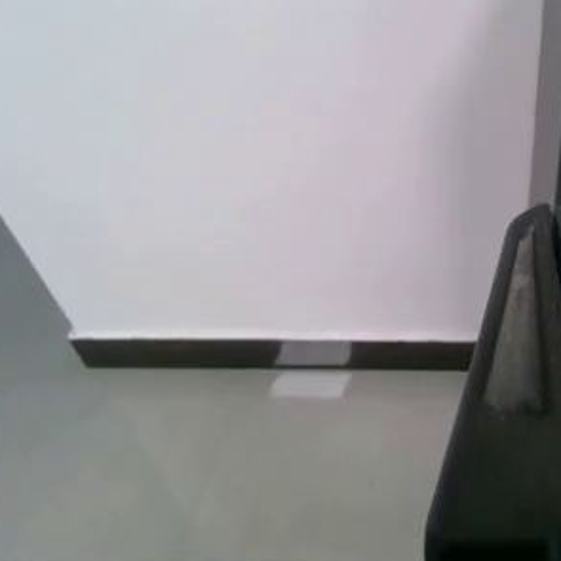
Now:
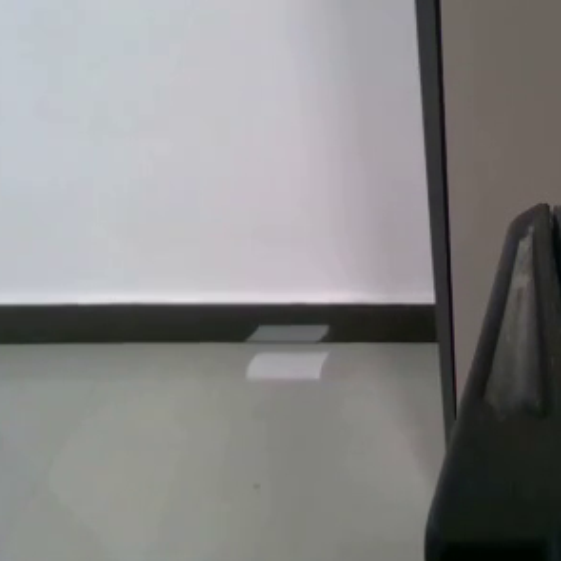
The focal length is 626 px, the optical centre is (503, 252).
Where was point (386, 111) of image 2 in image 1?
[490, 209]
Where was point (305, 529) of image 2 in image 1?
[420, 512]
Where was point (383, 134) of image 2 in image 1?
[485, 224]
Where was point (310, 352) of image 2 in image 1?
[408, 376]
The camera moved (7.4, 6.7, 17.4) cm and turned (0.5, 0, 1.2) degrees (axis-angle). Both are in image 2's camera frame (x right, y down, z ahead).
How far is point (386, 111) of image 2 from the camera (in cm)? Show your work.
Match in image 1: (490, 209)
Lens distortion: small
Corrected for the turn = (490, 209) rotated by (-0.5, 0, -1.2) degrees = (489, 215)
Shift in y = 215 - 111 = 104 px
Pixels from centre = 215 - 252 = -37 px
Depth = (focal length * move down - pixels from centre * move ahead) / shift = (626 * 6.7 - (-37) * 17.4) / 104 = (4194.2 - (-643.8)) / 104 = 4838 / 104 = 46.5 cm
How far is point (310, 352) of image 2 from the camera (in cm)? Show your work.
Match in image 1: (408, 376)
Lens distortion: small
Corrected for the turn = (408, 376) rotated by (-0.5, 0, -1.2) degrees = (411, 384)
Shift in x = 411 - 310 = 101 px
Pixels from centre = 411 - 503 = -92 px
Depth = (focal length * move right - pixels from centre * move ahead) / shift = (626 * 7.4 - (-92) * 17.4) / 101 = (4632.4 - (-1600.8)) / 101 = 6233.2 / 101 = 61.7 cm
